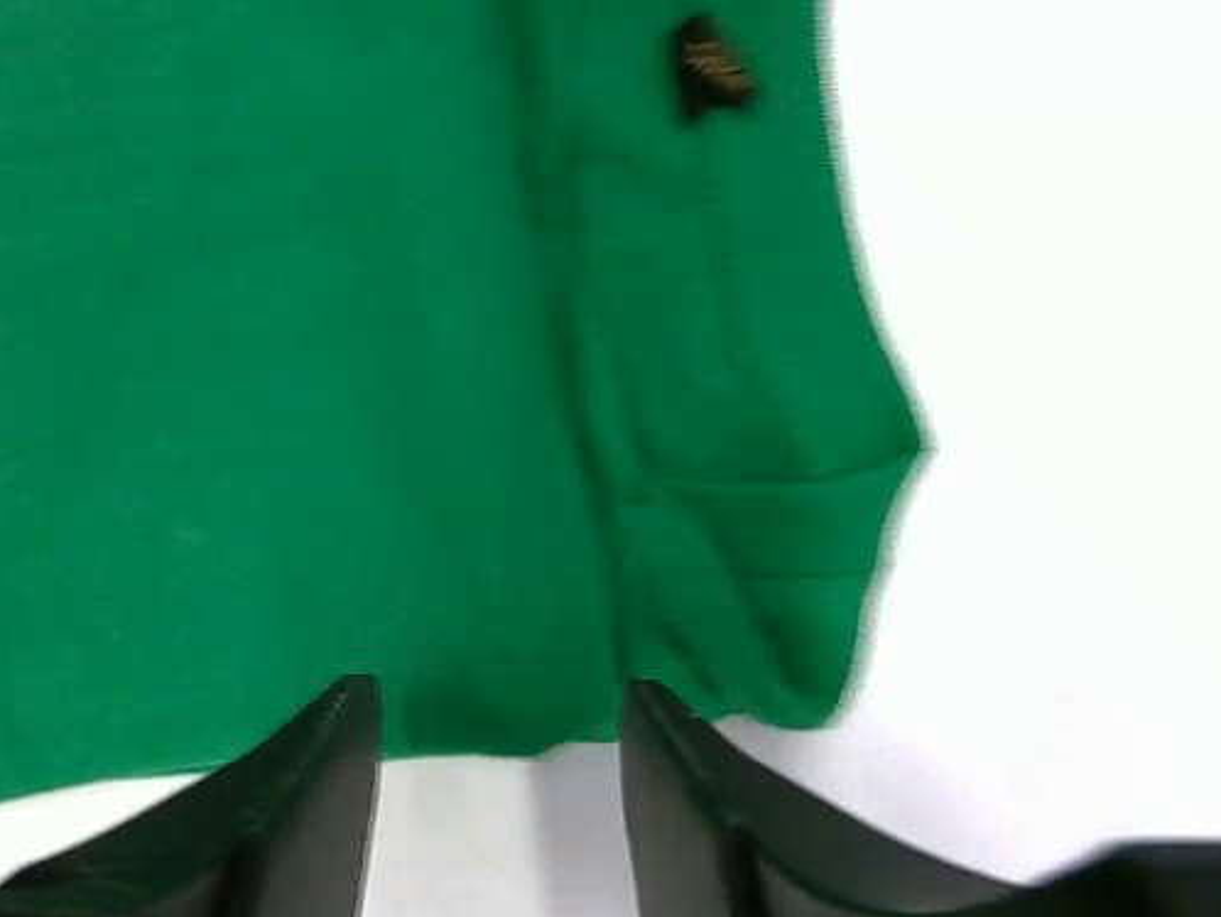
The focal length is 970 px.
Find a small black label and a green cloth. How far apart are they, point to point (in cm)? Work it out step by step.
Small black label: pixel (714, 77), depth ~ 17.0 cm
Green cloth: pixel (214, 346), depth ~ 18.5 cm
Gap across the image ~ 10.3 cm
Depth gap = 18.5 - 17.0 = 1.5 cm
Straight-line distance = sqrt(gap across the image**2 + depth gap**2) = sqrt(10.3**2 + 1.5**2) = 10.4 cm
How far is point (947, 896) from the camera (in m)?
0.065
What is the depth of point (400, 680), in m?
0.187
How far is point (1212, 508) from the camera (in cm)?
17.9
